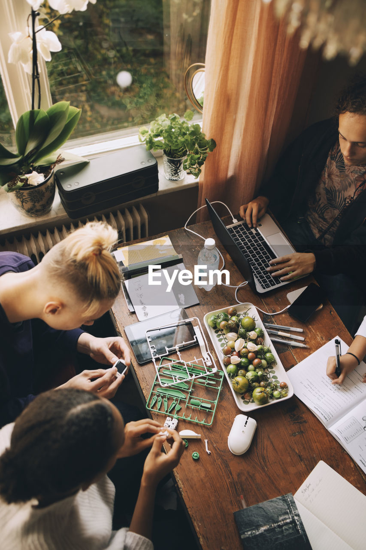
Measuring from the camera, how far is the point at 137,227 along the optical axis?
72.8 inches

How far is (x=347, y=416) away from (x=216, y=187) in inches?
41.6

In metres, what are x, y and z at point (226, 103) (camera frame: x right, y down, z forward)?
(0.17, -0.65, 1.41)

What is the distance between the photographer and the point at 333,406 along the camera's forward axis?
1.13 meters

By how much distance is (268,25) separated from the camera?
3.91 ft

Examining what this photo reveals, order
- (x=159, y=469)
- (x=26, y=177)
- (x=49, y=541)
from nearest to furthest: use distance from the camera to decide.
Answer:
(x=49, y=541) → (x=159, y=469) → (x=26, y=177)

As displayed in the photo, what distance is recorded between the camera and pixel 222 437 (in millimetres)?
1074

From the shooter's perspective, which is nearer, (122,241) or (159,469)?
(159,469)

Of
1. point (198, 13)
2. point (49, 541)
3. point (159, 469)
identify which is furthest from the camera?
point (198, 13)

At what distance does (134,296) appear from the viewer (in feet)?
4.35

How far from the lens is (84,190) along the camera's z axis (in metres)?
1.43

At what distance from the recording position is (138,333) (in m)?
1.24

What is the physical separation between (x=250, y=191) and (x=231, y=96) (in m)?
0.42

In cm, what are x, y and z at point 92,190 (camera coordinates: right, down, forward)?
(-35, -33, 145)

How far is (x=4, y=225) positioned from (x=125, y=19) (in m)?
0.98

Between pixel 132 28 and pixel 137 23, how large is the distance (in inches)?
1.1

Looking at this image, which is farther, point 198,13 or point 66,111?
point 198,13

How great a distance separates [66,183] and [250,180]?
774mm

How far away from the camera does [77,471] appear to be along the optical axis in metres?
0.73

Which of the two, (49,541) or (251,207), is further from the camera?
(251,207)

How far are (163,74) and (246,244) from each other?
3.05ft

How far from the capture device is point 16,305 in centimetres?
107

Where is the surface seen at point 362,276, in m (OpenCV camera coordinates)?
(0.75, 0.01, 1.55)
